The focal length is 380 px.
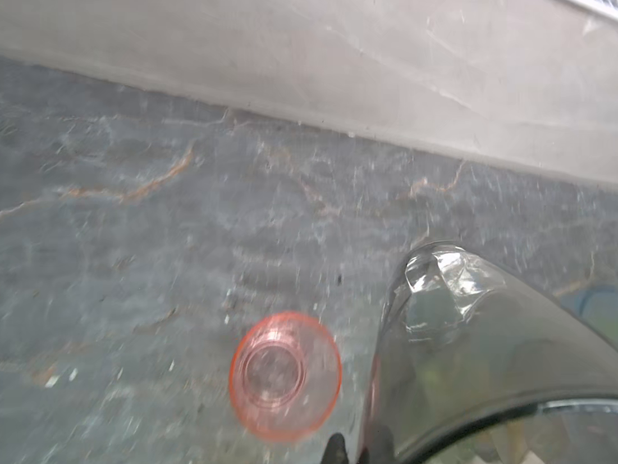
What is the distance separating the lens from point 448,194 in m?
0.476

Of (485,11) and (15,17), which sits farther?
(15,17)

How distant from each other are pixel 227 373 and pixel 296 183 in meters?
0.197

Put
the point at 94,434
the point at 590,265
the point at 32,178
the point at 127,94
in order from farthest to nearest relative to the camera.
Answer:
1. the point at 590,265
2. the point at 127,94
3. the point at 32,178
4. the point at 94,434

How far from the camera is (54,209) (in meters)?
0.373

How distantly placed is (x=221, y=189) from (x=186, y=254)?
0.238 ft

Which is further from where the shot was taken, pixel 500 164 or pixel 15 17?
pixel 500 164

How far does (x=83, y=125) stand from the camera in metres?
0.399

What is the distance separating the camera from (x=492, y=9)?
1.087ft

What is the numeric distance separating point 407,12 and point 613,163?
17.13 inches

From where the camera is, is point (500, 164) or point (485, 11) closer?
point (485, 11)

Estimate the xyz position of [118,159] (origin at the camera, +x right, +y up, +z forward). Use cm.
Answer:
(-18.0, 6.4, 39.7)

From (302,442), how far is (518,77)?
1.401 feet

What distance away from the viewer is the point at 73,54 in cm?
41.1

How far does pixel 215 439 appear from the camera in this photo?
1.128 feet

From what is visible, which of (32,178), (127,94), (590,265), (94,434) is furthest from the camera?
(590,265)

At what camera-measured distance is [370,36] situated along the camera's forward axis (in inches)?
14.57

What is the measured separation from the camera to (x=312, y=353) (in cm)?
38.2

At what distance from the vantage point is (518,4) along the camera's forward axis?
32.4cm

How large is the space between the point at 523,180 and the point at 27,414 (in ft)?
1.968

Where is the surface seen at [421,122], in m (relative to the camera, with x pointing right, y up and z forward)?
(0.147, 0.132, 0.475)

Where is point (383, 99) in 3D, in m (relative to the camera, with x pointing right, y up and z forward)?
(0.090, 0.147, 0.445)

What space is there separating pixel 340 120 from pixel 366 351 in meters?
0.261
